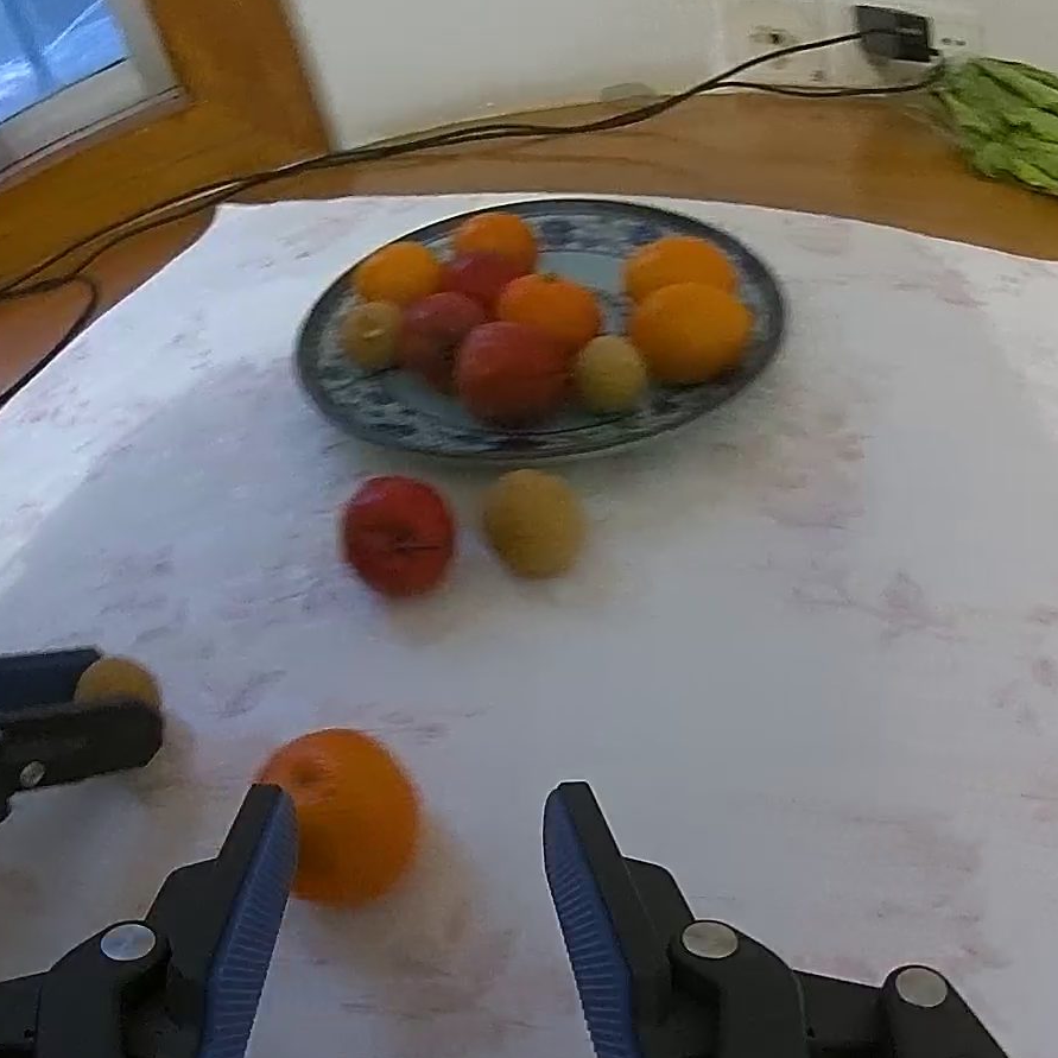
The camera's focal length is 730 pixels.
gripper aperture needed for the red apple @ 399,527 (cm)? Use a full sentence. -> The width across the red apple @ 399,527 works out to 3 cm.
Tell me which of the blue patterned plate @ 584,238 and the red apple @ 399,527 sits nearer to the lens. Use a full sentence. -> Comparing how far the blue patterned plate @ 584,238 and the red apple @ 399,527 are from the camera, the nearer is the red apple.
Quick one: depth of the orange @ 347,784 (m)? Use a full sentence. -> From the viewpoint of this photo, the orange @ 347,784 is 0.13 m away.
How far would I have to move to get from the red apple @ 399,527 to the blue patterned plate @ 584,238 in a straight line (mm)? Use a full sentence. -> The vector from the red apple @ 399,527 to the blue patterned plate @ 584,238 has a length of 190 mm.
